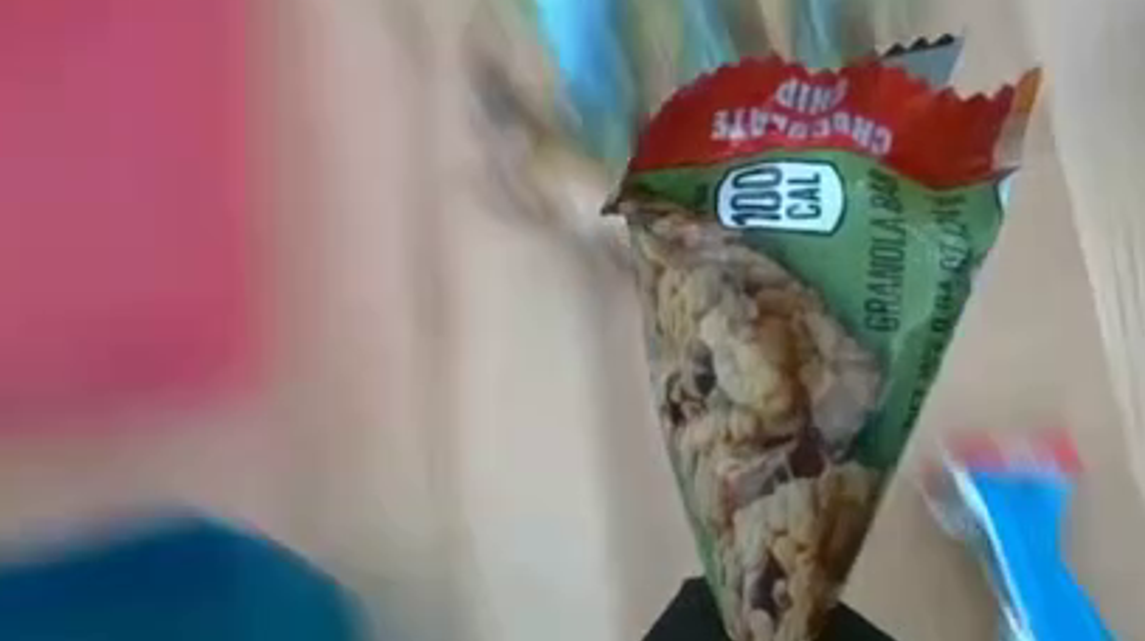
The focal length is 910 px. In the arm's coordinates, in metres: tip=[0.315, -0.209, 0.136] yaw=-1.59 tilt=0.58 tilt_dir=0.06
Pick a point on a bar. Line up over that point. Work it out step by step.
Bar: pixel (797, 355)
Going straight down, the gripper lands at: (741, 607)
Offset right in the picture ≈ 0.005 m
Offset up in the picture ≈ 0.020 m
Picture right, in the arm's axes = (cos(yaw), sin(yaw)) = (cos(-1.59), sin(-1.59)) = (-0.019, -1.000)
Picture up, in the arm's axes = (-sin(yaw), cos(yaw)) = (1.000, -0.019)
Move = offset right * picture right + offset up * picture up = 0.005 * (-0.019, -1.000) + 0.020 * (1.000, -0.019) = (0.020, -0.005) m
Goal = tip + move = (0.315, -0.209) + (0.020, -0.005) = (0.335, -0.214) m
Length of the move = sqrt(0.020^2 + (-0.005)^2) = 0.021 m
Lined up before moving (within 0.02 m)? 0.021 >= 0.02, so no
